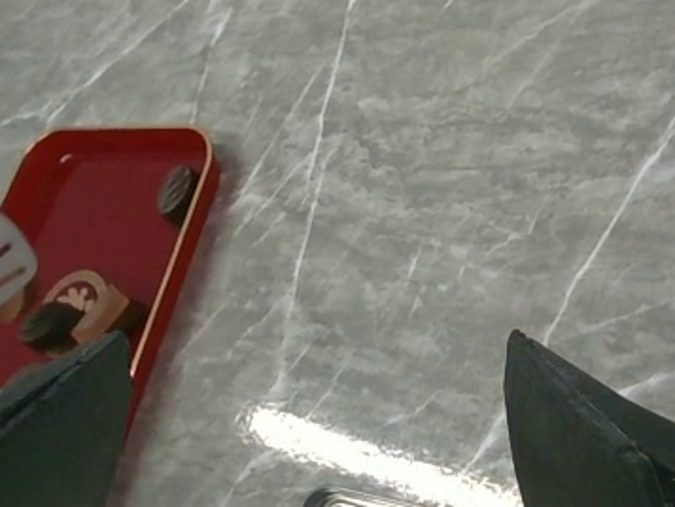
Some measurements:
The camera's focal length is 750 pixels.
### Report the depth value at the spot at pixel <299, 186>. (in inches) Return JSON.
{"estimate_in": 16.3}

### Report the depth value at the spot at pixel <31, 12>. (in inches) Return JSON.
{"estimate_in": 24.6}

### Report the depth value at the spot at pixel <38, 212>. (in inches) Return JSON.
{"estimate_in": 19.8}

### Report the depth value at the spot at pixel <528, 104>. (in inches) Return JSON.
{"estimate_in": 14.6}

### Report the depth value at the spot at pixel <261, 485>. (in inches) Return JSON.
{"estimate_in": 13.6}

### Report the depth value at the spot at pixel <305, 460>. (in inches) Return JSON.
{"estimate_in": 13.4}

